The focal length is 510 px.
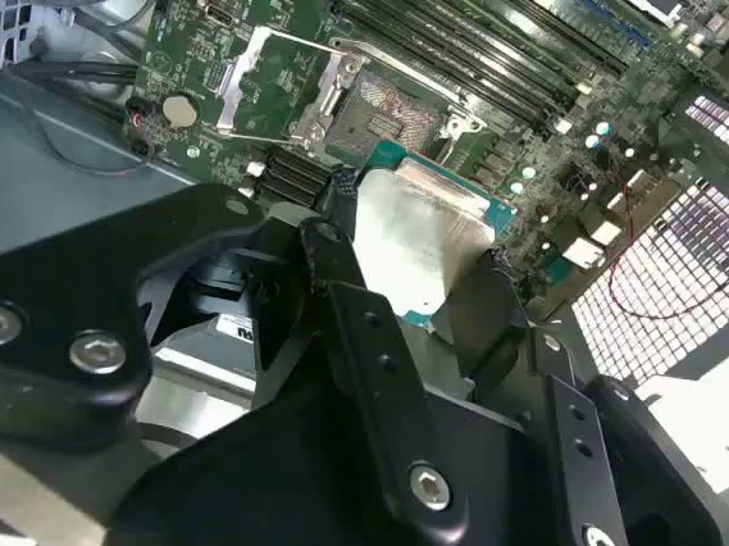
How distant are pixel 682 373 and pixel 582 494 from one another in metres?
0.21

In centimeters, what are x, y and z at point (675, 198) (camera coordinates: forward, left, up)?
(28.9, -18.2, 4.4)

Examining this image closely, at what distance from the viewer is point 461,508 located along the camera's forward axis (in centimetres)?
6.2

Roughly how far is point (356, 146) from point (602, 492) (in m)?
0.27

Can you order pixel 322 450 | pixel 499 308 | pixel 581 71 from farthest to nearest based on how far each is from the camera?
pixel 581 71 > pixel 499 308 > pixel 322 450

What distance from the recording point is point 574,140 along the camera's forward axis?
30.7 centimetres

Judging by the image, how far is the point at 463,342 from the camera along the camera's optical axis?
13.5 centimetres

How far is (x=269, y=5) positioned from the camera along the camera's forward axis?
0.27 metres

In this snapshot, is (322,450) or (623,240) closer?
(322,450)

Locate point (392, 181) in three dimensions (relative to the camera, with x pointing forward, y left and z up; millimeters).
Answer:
(141, -8, 26)

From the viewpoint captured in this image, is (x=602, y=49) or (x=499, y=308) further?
(x=602, y=49)

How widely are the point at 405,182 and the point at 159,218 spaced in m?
0.07

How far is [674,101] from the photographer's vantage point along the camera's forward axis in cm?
29.1

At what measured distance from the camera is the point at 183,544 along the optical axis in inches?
2.05

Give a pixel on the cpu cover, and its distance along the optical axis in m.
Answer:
[269,81], 0.297 m

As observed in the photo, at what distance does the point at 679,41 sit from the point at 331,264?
0.687 ft

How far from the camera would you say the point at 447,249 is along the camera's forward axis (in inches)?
5.82

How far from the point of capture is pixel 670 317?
10.16 inches
